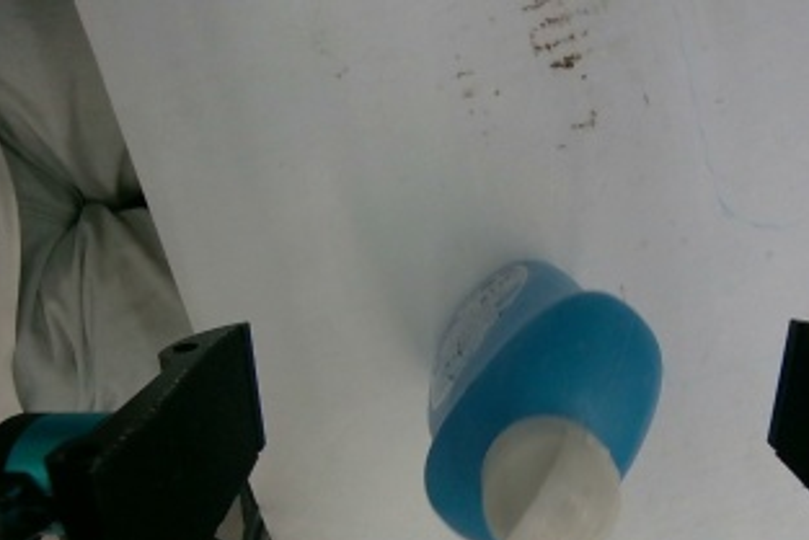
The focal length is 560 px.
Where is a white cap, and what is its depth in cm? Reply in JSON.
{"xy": [549, 471], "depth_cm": 13.6}
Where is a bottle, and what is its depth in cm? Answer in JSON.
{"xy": [544, 394], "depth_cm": 15.1}
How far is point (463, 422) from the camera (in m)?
0.158
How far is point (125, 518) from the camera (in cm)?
6.4
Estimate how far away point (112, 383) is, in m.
0.413
